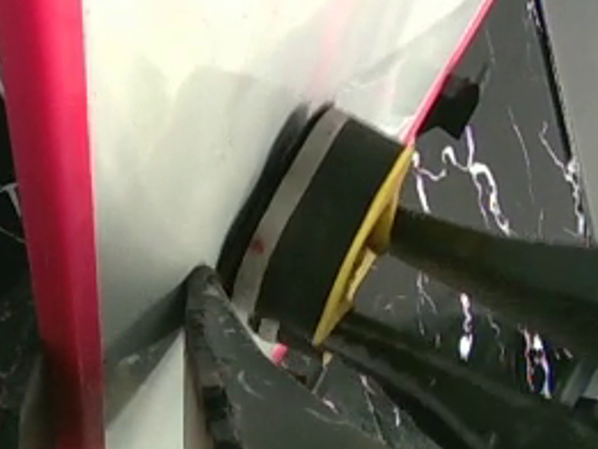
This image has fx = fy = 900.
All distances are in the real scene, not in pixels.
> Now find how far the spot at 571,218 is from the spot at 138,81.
about 46.0 cm
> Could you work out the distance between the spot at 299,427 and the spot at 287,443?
about 0.5 cm
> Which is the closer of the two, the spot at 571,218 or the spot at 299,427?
the spot at 299,427
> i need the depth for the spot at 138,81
about 9.4 cm
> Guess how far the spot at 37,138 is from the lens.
about 8.3 cm
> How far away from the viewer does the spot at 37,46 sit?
about 7.5 cm
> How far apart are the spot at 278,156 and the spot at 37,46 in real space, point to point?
about 8.5 cm
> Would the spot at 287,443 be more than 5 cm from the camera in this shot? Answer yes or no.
yes
